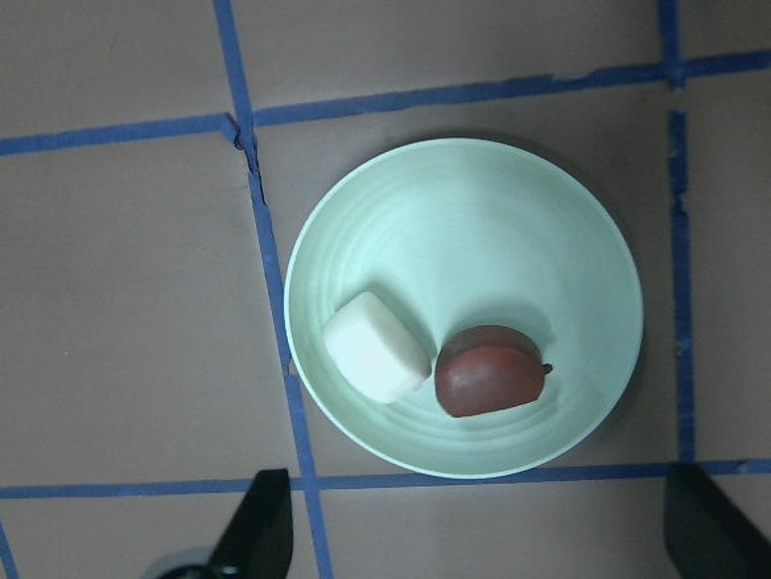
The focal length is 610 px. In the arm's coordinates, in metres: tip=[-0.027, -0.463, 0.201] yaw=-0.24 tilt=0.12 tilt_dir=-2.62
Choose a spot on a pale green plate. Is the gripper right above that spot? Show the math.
Pale green plate: at (468, 231)
Going straight down, the gripper lands at: (479, 292)
Error right in the image ≈ -0.007 m
Error up in the image ≈ 0.037 m
Image right, in the arm's axes = (cos(yaw), sin(yaw)) = (cos(-0.24), sin(-0.24)) = (0.971, -0.238)
Image up, in the arm's axes = (-sin(yaw), cos(yaw)) = (0.238, 0.971)
Move = error right · image right + error up · image up = -0.007 · (0.971, -0.238) + 0.037 · (0.238, 0.971) = (0.002, 0.038) m
Goal = tip + move = (-0.027, -0.463) + (0.002, 0.038) = (-0.025, -0.425) m
Distance to move = √(0.002² + 0.038²) = 0.038 m
Lined up (within 0.02 m)? 0.038 ≥ 0.02, so no
